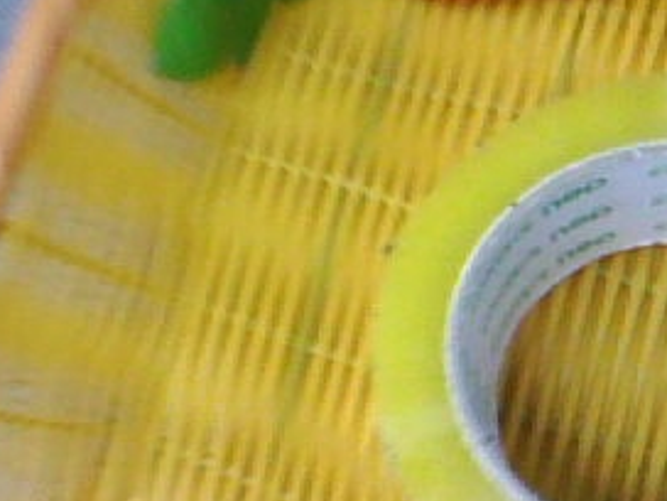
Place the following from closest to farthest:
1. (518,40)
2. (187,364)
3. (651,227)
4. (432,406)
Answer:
1. (432,406)
2. (651,227)
3. (187,364)
4. (518,40)

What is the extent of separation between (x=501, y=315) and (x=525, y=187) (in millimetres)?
29

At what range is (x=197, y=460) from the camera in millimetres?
286

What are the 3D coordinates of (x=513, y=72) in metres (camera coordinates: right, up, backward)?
(0.045, 0.045, -0.318)

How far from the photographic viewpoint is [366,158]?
0.313m

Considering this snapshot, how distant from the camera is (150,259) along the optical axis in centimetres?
29.7

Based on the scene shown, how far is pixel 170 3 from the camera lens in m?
0.301

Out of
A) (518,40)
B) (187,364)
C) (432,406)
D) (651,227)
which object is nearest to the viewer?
(432,406)

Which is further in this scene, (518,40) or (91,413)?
(518,40)

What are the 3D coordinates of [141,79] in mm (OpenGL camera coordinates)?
(-48, 42, -297)

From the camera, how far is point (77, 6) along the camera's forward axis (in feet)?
0.918

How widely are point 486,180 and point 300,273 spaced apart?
0.066m

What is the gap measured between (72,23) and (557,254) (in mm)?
122

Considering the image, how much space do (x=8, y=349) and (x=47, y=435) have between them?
0.023 metres

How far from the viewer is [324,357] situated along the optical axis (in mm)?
296

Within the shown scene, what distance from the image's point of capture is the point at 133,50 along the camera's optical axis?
29.4cm

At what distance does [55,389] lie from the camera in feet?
0.888

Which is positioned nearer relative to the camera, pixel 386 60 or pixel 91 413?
pixel 91 413

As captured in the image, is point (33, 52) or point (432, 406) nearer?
point (432, 406)

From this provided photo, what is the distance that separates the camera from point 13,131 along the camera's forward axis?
0.265m

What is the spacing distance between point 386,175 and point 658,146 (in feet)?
0.261

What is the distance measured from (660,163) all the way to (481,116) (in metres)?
0.071

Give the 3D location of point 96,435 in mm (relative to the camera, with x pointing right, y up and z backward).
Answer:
(-56, -44, -279)
